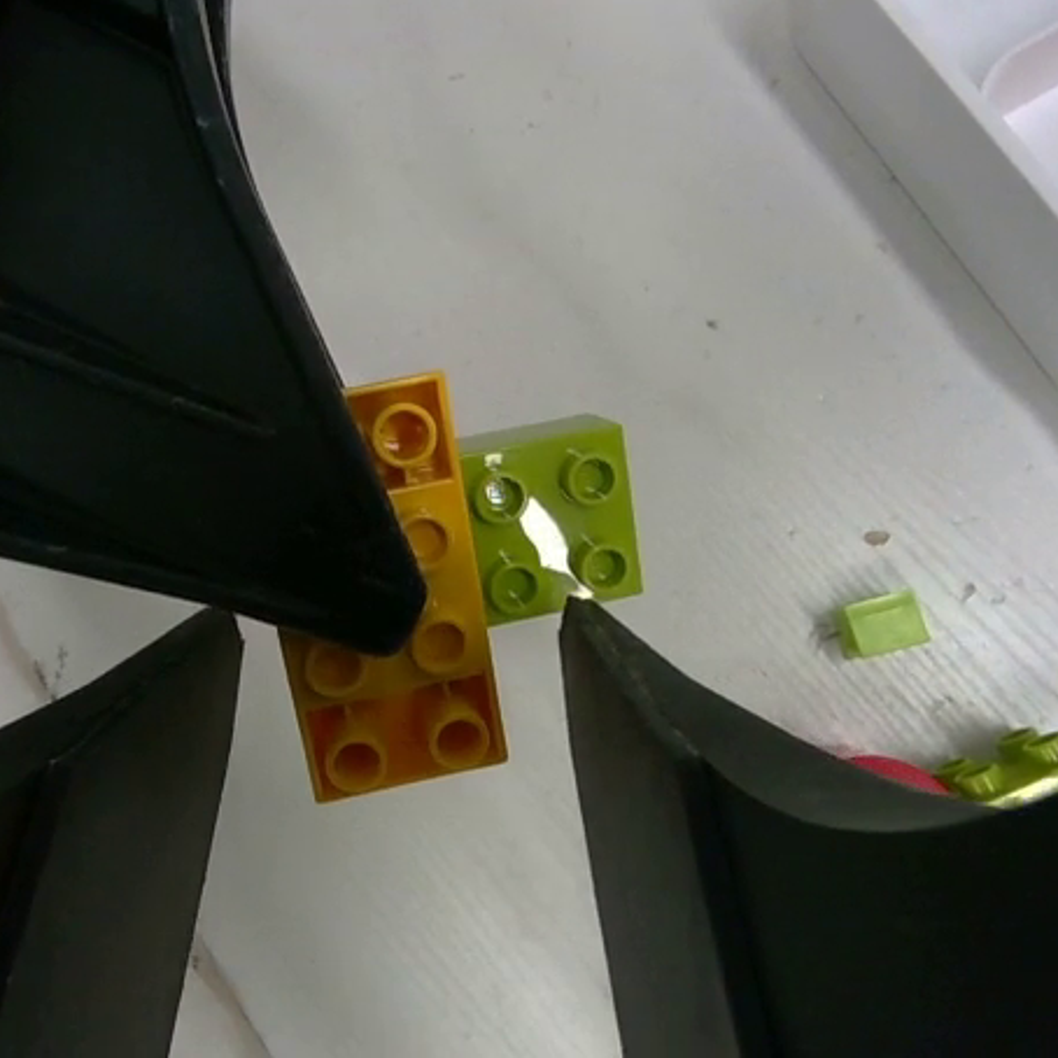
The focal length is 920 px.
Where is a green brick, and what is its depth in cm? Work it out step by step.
Location: (884, 625)
Opposite edges: (839, 636), (922, 614)
Size in pixels = √((922 - 839)² + (636 - 614)²) = 86 px
Physical size ≈ 1.9 cm
Depth = focal length · physical size / size in pixels = 920 · 1.9 / 86 = 20.3 cm
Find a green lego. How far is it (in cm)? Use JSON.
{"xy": [1035, 765], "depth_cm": 19.3}
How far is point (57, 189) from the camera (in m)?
0.104
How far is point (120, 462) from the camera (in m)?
0.115
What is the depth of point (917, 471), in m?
0.233
